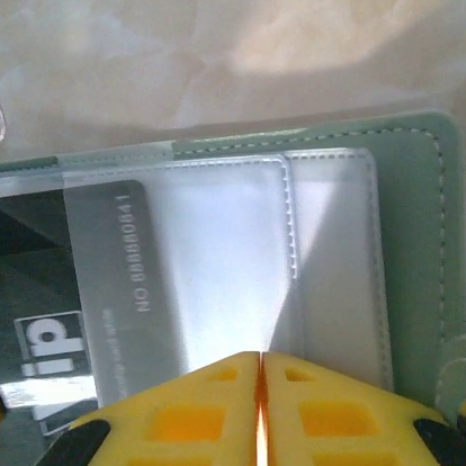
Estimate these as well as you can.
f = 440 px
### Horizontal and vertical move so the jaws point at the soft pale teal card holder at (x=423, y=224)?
Right by 26 mm, then up by 37 mm.

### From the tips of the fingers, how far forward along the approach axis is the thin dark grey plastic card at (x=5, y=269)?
15 mm.

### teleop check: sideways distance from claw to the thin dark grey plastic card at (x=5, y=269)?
Left by 59 mm.

